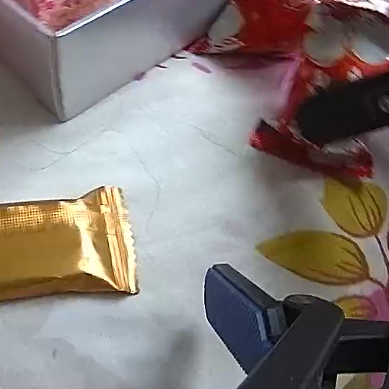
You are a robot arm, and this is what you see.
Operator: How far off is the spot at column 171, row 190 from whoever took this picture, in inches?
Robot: 7.8 in.
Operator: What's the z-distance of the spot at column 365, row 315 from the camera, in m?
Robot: 0.182 m.
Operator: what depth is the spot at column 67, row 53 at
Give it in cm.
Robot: 17.7 cm.
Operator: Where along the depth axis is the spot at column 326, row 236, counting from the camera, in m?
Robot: 0.197 m.
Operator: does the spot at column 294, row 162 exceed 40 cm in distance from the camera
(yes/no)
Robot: No.
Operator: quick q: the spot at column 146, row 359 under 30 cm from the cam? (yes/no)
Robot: Yes.
